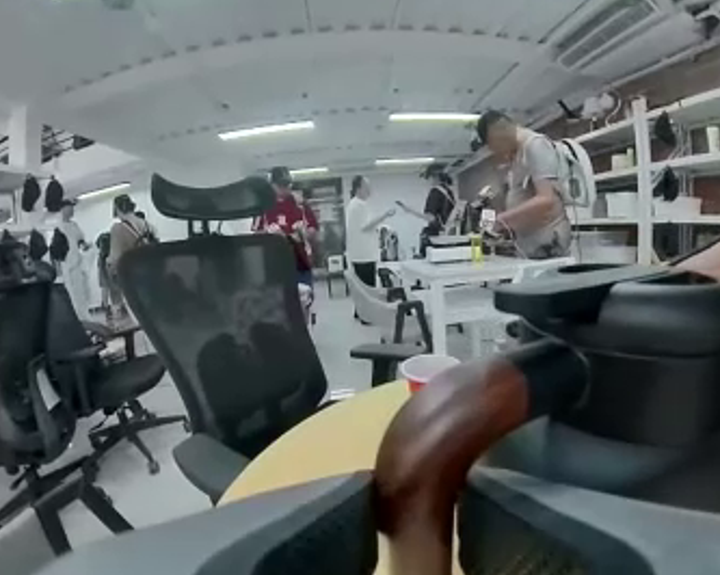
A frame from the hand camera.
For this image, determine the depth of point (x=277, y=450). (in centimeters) around 35.6 centimeters
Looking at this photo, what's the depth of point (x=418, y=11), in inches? around 92.0 inches
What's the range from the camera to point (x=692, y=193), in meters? around 1.940 meters
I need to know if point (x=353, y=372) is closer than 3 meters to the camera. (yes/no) yes
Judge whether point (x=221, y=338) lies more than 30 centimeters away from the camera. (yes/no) yes
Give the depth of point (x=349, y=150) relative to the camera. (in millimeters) around 4979 millimeters
